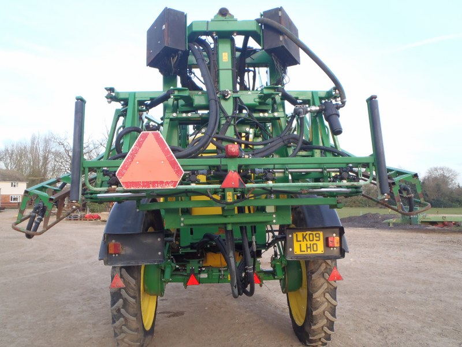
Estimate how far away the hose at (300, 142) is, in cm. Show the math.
Edges: (301, 106), (295, 155)
Physical span: about 32.4 cm
Span in the image = sqrt((301 - 295)^2 + (155 - 106)^2) = 49 px
Focal length: about 370 px
Distance from the camera = focal length * physical span / span in the image = 370 * 32.4 / 49 = 244.7 cm
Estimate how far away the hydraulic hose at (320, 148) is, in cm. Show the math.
Edges: (300, 147), (347, 154)
Physical span: about 32.2 cm
Span in the image = sqrt((347 - 300)^2 + (154 - 147)^2) = 48 px
Distance from the camera = focal length * physical span / span in the image = 370 * 32.2 / 48 = 248.2 cm
